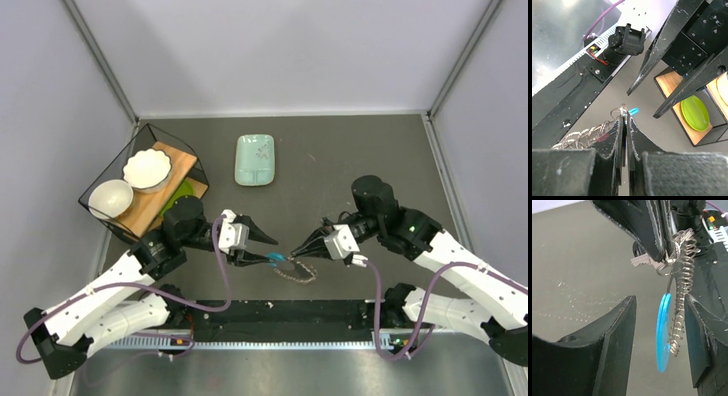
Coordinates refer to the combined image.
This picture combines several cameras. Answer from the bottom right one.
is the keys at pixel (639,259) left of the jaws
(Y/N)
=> Y
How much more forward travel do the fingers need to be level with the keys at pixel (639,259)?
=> 4.8 centimetres
